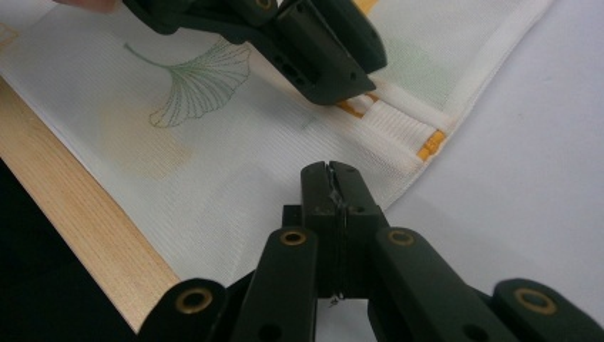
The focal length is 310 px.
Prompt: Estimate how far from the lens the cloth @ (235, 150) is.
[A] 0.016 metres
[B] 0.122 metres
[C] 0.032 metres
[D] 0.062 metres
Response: B

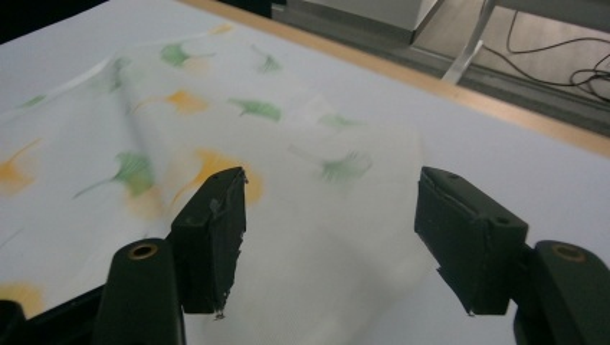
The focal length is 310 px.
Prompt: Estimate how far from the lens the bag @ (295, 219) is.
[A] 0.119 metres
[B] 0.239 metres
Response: B

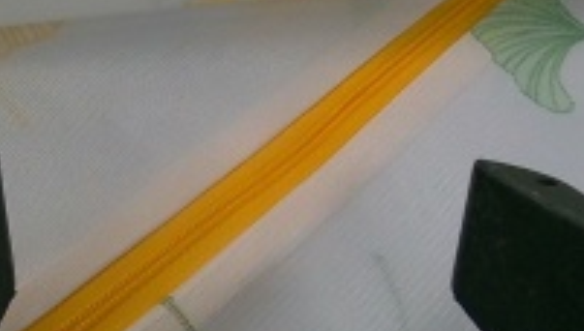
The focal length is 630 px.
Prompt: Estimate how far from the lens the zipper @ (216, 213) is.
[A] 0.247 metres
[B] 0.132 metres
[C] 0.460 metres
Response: B

